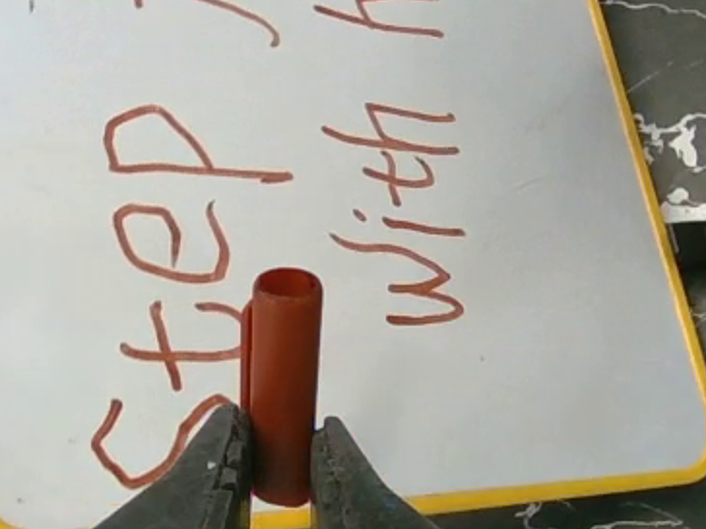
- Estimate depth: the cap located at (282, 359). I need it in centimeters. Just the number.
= 12.9
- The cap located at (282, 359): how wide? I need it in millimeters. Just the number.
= 12
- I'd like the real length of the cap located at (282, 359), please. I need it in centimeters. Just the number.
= 4.0
